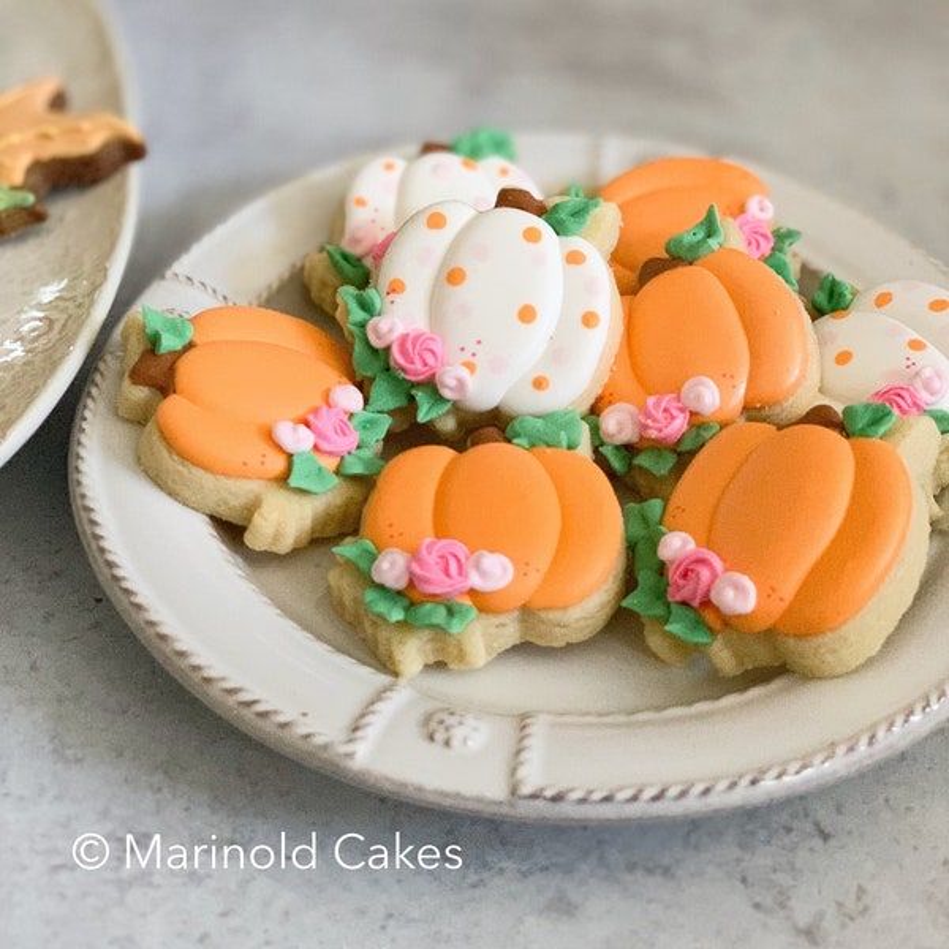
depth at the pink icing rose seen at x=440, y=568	457 mm
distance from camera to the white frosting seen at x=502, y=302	501 mm
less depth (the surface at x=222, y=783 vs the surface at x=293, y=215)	The surface at x=222, y=783
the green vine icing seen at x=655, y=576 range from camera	472 mm
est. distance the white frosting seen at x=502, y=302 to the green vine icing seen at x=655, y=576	87 mm
